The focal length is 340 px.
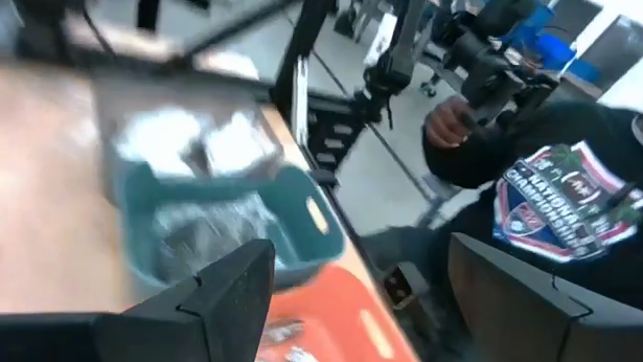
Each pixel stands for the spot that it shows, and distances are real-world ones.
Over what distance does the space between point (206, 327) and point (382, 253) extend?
0.750 metres

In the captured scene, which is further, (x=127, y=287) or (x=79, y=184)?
(x=79, y=184)

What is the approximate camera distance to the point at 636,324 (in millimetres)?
50

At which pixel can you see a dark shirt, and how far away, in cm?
(556, 203), 53.6 cm

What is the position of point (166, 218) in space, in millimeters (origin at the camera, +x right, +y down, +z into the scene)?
(-147, 35, 323)

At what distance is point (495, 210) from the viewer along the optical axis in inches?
24.51

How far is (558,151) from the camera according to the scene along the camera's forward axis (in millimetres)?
549

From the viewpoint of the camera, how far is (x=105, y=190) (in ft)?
1.195

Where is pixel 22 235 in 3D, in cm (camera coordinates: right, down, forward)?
(-26.2, 4.8, 29.9)

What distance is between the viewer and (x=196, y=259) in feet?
1.012

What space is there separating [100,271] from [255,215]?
145 millimetres

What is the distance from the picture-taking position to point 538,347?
0.066 meters

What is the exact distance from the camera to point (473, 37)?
17.75 inches

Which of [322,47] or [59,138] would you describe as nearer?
[59,138]

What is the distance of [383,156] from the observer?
2.380m

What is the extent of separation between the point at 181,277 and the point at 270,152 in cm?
18.7

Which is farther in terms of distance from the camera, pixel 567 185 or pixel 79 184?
pixel 567 185

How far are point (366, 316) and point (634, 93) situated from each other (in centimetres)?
333.0
